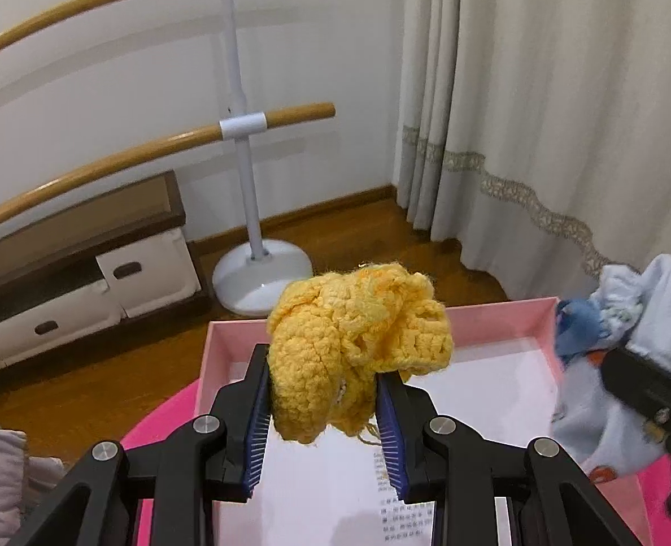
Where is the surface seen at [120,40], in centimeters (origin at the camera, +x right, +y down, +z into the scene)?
(-69.4, -76.1, 79.9)

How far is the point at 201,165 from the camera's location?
1.256m

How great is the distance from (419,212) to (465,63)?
0.681 meters

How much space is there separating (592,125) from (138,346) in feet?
5.454

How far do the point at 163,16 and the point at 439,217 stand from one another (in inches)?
51.31

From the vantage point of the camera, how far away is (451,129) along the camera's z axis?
1149mm

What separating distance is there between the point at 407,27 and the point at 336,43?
0.957 feet

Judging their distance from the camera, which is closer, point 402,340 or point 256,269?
point 402,340

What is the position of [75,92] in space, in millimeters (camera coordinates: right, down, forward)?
(-863, -607, 824)

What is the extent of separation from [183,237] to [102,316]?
16.95 inches

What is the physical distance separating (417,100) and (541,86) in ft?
1.770

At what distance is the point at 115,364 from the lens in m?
1.082

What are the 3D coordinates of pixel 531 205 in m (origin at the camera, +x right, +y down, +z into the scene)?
(0.655, -0.221, 1.029)

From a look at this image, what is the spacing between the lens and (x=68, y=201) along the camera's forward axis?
3.363 feet

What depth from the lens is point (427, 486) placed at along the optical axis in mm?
65

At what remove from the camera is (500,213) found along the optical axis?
46.51 inches

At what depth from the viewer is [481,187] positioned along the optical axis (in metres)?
1.145

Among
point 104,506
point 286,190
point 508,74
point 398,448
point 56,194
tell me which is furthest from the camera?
point 286,190

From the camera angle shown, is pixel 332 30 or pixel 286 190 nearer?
pixel 332 30

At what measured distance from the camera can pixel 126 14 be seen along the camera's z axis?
2.461 ft

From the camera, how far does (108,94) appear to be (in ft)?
2.948

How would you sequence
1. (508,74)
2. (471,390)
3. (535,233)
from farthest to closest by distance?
(535,233) > (508,74) > (471,390)

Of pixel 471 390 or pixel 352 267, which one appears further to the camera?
pixel 352 267
